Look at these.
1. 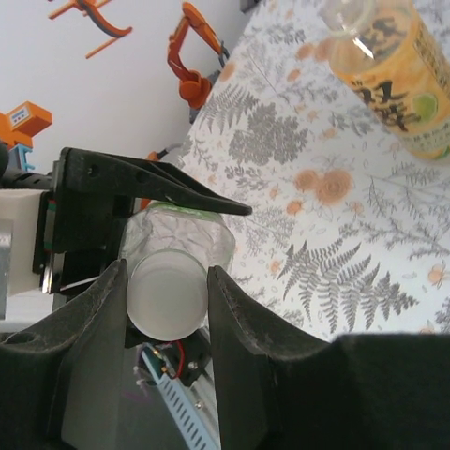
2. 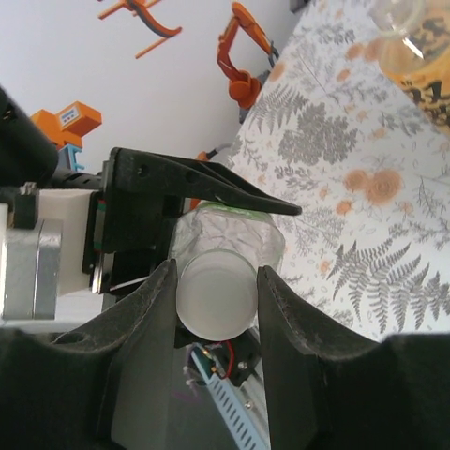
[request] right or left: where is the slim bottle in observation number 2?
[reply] right
